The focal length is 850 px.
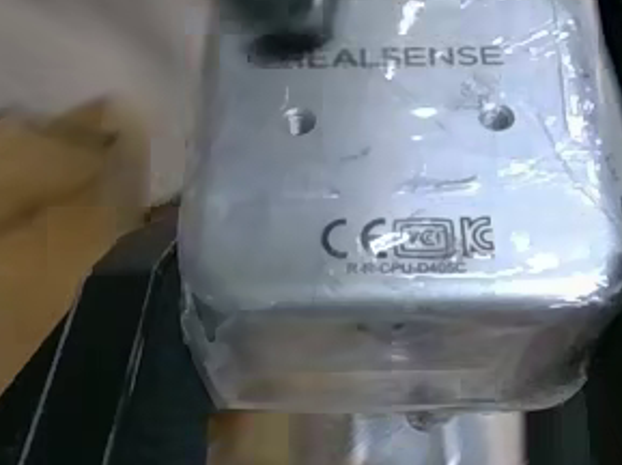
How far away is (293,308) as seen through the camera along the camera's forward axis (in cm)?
7.5

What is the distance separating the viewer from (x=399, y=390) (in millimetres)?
92

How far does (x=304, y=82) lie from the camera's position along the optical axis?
0.09m

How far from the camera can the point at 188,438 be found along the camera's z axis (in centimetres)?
8.1

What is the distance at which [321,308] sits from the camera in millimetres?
76

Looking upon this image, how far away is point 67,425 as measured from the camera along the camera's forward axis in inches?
2.57

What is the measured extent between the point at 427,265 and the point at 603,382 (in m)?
0.02

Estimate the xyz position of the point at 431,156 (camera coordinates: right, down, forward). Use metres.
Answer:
(0.012, -0.007, 0.081)

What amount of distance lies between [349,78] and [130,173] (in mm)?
72

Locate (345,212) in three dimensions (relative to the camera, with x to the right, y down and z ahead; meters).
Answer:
(0.003, -0.002, 0.078)

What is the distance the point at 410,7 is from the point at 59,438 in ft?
0.18

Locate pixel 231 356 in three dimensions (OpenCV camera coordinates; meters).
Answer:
(-0.007, 0.012, 0.082)

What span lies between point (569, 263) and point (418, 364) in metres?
0.02

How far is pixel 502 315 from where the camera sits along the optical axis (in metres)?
0.08

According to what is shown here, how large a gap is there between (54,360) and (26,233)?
0.08 m

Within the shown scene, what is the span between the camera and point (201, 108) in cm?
8.4

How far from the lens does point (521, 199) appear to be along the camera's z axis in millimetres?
79
